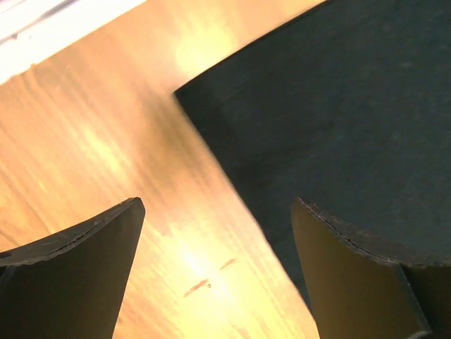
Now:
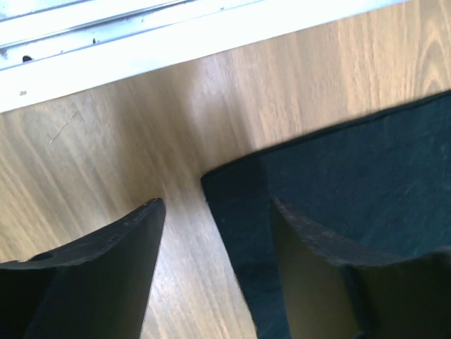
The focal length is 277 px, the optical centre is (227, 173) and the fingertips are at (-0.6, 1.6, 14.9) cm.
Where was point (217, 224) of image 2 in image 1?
[200, 133]
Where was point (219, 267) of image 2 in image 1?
[213, 174]
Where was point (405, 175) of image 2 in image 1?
[358, 59]
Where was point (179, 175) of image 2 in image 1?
[159, 97]
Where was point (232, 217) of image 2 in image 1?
[211, 126]
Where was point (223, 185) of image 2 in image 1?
[196, 97]
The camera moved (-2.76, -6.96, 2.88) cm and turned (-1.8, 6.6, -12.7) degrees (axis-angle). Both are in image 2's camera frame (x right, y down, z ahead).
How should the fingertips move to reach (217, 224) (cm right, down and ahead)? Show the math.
In image 1: (200, 133)
Lens distortion: small
Without the rotation = (200, 133) rotated by (1.8, -6.6, 12.7) degrees = (178, 115)
Shift in y = 115 − 224 = -109 px
Pixels from centre = 115 − 173 = -58 px
Depth = (focal length × move down − pixels from centre × move ahead) ÷ shift = (277 × (-6.96) − (-58) × 2.88) ÷ (-109) = (-1927.92 − (-167.04)) ÷ (-109) = -1760.88 ÷ (-109) = 16.2 cm
Right of the camera = (x − centre x) × depth ÷ focal length = (217 − 227) × 16.2 ÷ 277 = -0.6 cm
Down from the camera = (y − centre y) × depth ÷ focal length = (224 − 173) × 16.2 ÷ 277 = 3.0 cm
Offset = (right, down, depth) − fingertips = (-0.6, 3.0, 16.2) − (-0.6, 1.6, 14.9) = (0.0, 1.4, 1.3) cm
Between the fingers? maybe
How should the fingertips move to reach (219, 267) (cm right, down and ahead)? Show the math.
In image 1: (213, 174)
Lens distortion: small
Without the rotation = (213, 174) rotated by (1.8, -6.6, 12.7) degrees = (182, 159)
Shift in y = 159 − 267 = -108 px
Pixels from centre = 159 − 173 = -14 px
Depth = (focal length × move down − pixels from centre × move ahead) ÷ shift = (277 × (-6.96) − (-14) × 2.88) ÷ (-108) = (-1927.92 − (-40.32)) ÷ (-108) = -1887.6 ÷ (-108) = 17.5 cm
Right of the camera = (x − centre x) × depth ÷ focal length = (219 − 227) × 17.5 ÷ 277 = -0.5 cm
Down from the camera = (y − centre y) × depth ÷ focal length = (267 − 173) × 17.5 ÷ 277 = 5.9 cm
Offset = (right, down, depth) − fingertips = (-0.5, 5.9, 17.5) − (-0.6, 1.6, 14.9) = (0.1, 4.3, 2.6) cm
Between the fingers? no
